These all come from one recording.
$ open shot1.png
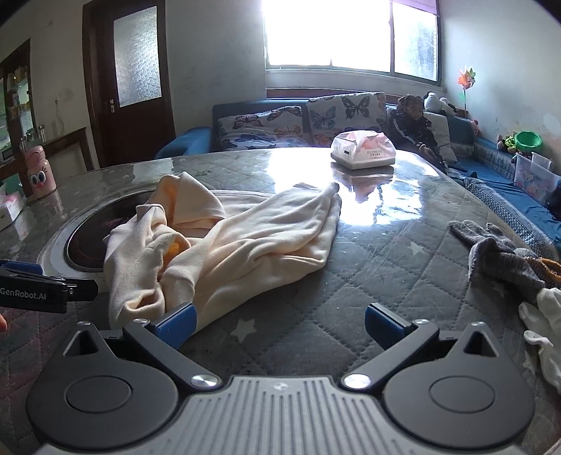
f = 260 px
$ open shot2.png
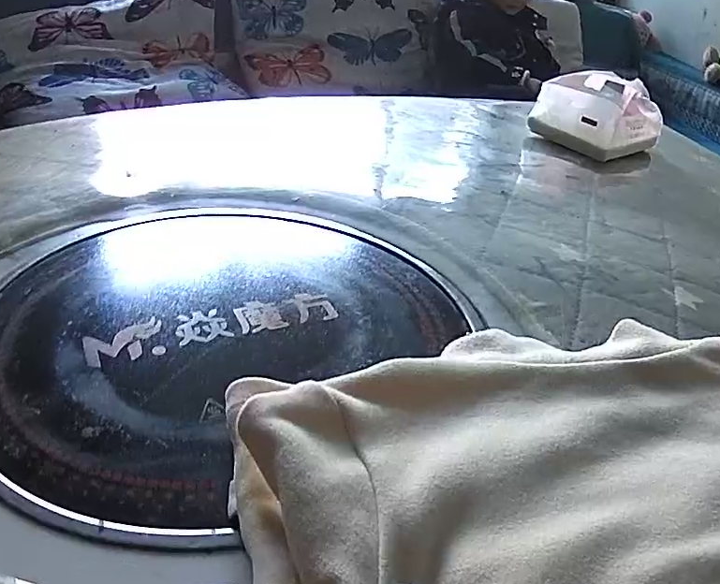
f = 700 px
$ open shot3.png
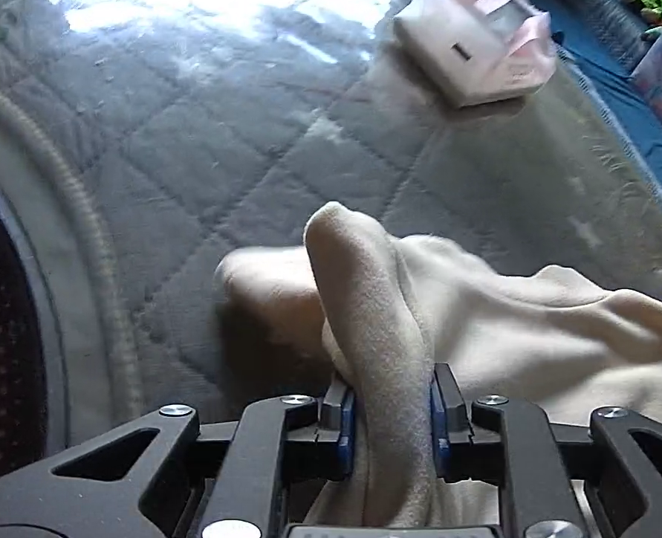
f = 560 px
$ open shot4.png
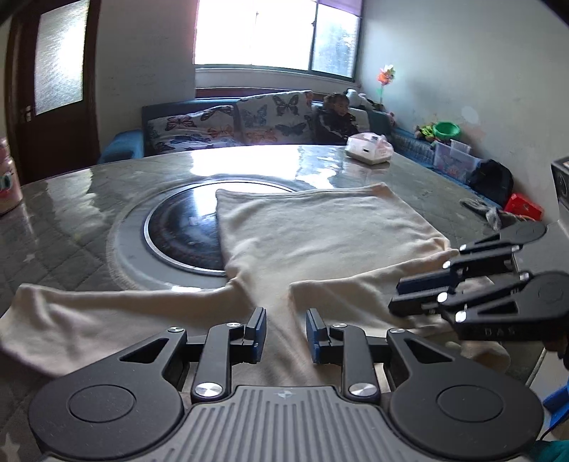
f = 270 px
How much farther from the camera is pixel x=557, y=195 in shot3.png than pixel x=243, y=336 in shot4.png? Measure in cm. 24.3 cm
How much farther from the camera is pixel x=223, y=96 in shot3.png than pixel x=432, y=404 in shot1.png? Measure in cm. 21.6 cm
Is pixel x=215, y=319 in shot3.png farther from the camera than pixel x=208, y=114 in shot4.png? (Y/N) N
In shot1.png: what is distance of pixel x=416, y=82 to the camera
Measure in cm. 219.9 cm
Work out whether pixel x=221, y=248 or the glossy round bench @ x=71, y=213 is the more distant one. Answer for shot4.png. the glossy round bench @ x=71, y=213
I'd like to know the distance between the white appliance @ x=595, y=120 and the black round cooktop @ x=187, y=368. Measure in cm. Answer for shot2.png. 43.7 cm
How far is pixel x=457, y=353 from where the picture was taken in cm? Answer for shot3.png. 19.3 cm
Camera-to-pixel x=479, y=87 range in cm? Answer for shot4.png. 145.6 cm
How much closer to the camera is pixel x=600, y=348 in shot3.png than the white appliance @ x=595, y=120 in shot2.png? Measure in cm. 34.8 cm
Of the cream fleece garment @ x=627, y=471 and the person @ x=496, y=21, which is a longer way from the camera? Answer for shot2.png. the person
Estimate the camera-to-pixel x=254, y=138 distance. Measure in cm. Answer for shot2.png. 50.1 cm
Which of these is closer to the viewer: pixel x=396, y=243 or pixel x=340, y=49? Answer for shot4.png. pixel x=396, y=243
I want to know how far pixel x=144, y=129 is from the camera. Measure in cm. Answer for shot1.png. 198.4 cm
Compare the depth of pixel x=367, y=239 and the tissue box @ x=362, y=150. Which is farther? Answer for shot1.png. the tissue box @ x=362, y=150
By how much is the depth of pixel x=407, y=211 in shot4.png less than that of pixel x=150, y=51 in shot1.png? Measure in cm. 132.4 cm
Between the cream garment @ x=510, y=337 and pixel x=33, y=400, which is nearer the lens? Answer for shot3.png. pixel x=33, y=400
